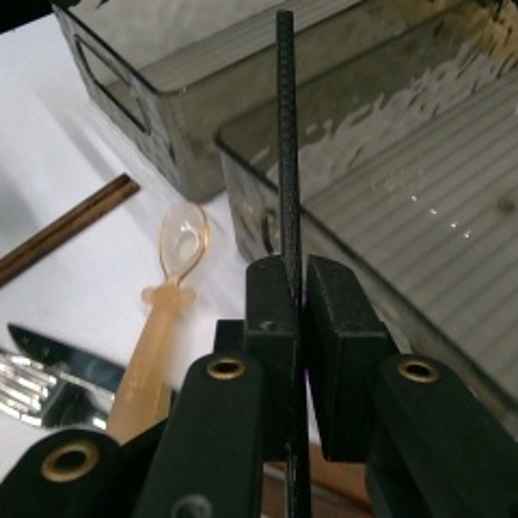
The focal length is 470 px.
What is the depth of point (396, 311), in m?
0.143
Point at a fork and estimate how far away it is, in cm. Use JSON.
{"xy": [44, 400], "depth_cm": 21.1}
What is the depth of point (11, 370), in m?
0.223
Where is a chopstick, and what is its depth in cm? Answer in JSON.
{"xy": [119, 188], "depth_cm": 28.3}
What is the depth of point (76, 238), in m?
0.270
